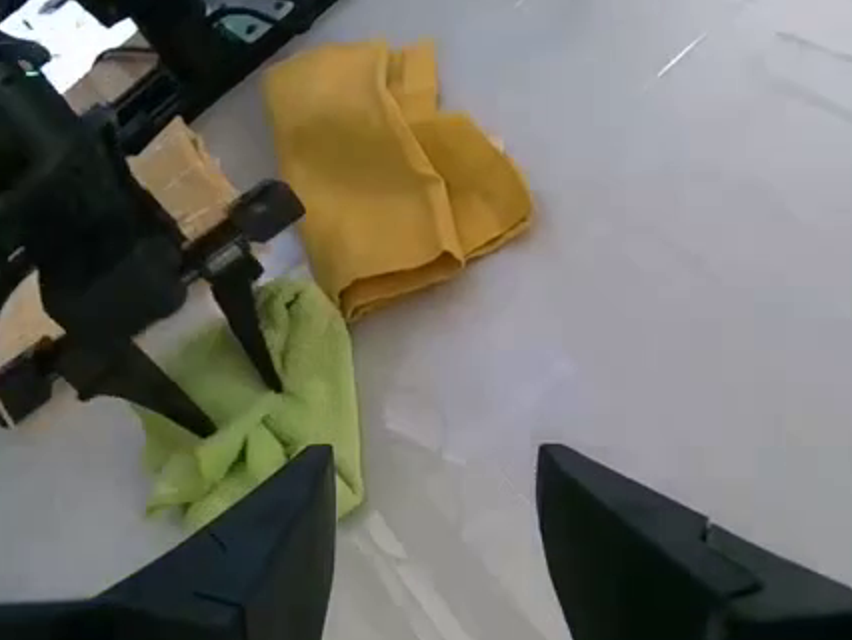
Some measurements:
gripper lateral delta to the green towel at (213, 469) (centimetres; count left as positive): 10
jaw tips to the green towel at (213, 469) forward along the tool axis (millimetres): 193
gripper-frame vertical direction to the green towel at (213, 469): down
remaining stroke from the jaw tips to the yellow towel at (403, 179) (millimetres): 310
